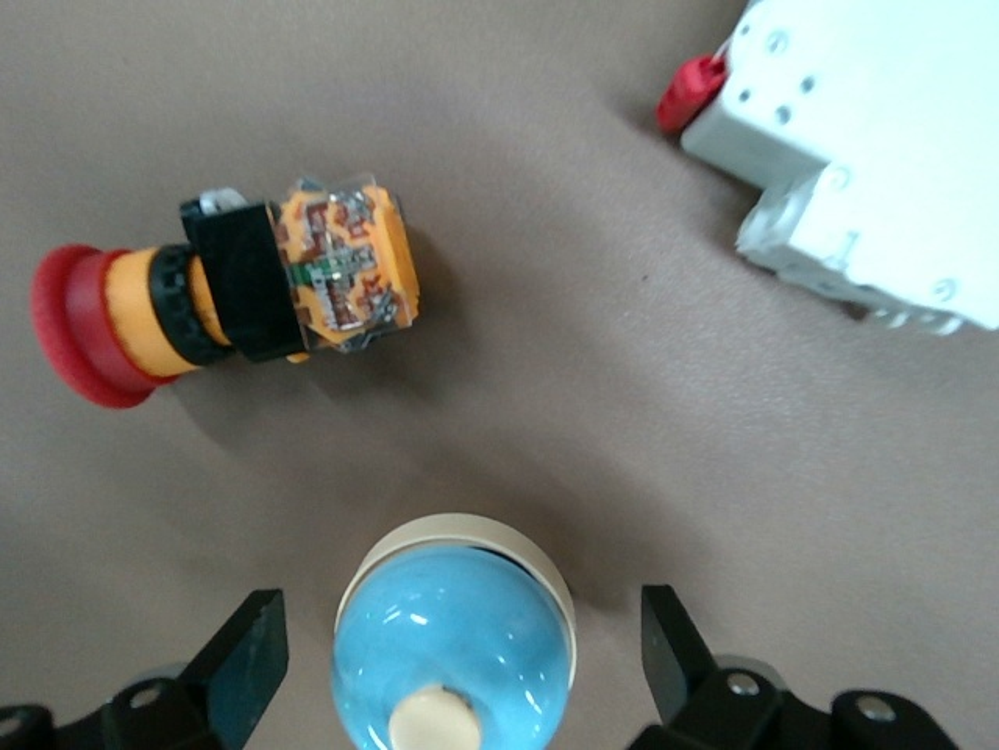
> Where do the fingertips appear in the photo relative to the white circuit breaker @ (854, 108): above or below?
below
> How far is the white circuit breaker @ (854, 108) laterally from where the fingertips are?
right 7.3 centimetres
